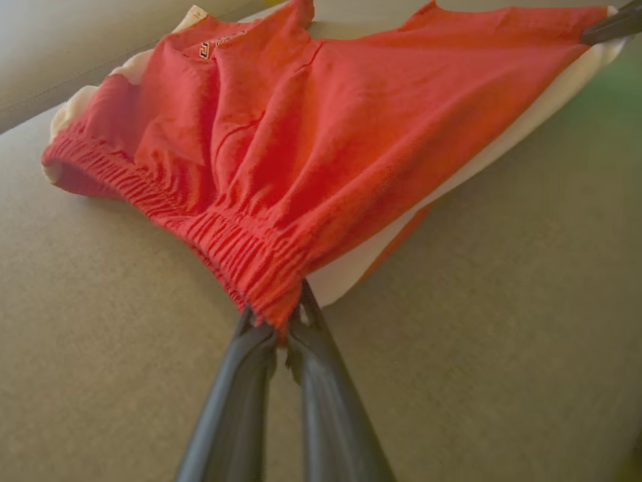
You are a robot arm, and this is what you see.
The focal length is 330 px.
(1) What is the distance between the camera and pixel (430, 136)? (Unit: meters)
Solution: about 0.171 meters
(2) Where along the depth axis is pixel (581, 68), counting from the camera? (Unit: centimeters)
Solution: about 22.2 centimeters
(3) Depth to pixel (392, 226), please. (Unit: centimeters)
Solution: about 15.9 centimeters
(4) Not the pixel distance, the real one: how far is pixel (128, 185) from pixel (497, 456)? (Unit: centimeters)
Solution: about 20.6 centimeters
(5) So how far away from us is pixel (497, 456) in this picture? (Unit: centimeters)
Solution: about 13.0 centimeters
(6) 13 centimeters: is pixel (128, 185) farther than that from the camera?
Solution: yes
